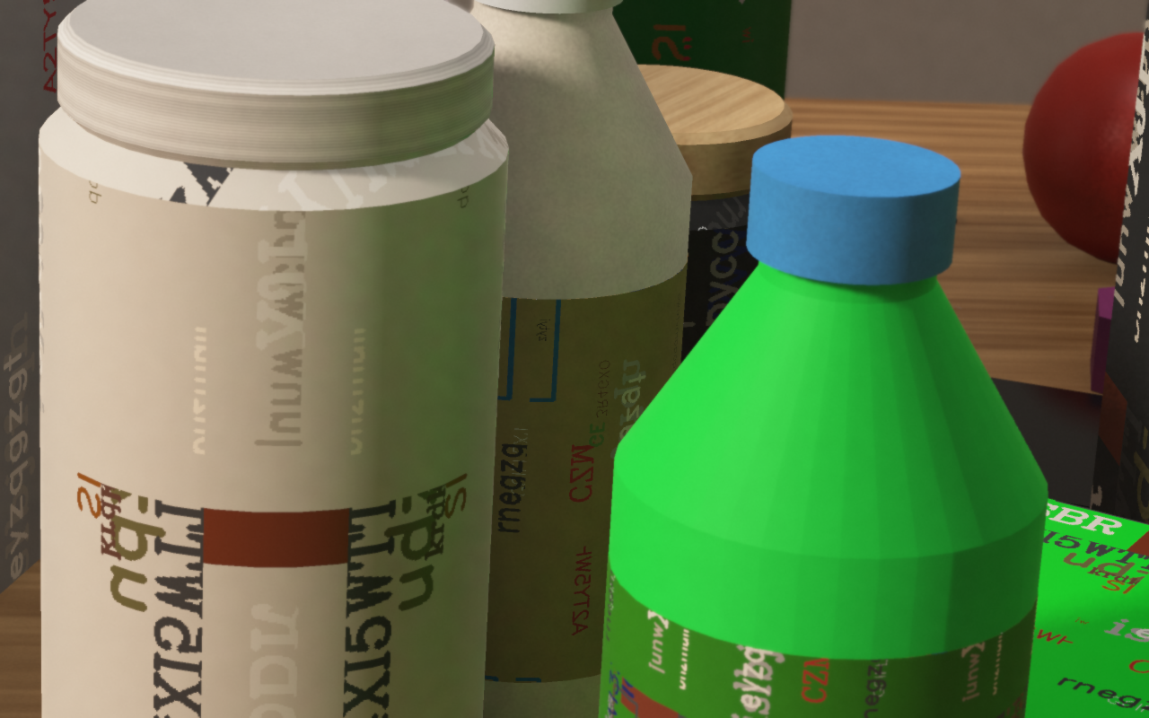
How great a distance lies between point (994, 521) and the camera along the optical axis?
47.2 cm

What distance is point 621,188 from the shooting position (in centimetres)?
60.7

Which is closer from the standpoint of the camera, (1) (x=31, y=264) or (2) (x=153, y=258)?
(2) (x=153, y=258)

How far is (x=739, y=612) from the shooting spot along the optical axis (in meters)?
0.470

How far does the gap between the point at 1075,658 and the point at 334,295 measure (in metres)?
0.140

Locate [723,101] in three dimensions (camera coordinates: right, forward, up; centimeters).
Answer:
(3.2, 71.5, 5.6)

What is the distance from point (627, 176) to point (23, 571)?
17.7 cm

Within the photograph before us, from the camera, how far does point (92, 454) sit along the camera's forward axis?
1.796 ft

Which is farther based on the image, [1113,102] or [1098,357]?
[1113,102]

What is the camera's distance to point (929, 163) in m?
0.479

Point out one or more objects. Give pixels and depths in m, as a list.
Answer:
- bottle (828, 475): 0.465 m

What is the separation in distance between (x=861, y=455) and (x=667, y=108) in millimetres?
252

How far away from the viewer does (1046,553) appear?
59.9 centimetres

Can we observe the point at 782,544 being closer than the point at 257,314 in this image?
Yes

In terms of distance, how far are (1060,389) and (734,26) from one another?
12.2 centimetres

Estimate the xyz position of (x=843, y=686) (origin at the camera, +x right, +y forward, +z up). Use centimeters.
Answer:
(3.8, 47.0, -4.6)

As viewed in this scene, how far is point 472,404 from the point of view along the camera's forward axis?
21.91 inches

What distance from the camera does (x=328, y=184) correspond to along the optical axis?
1.723ft
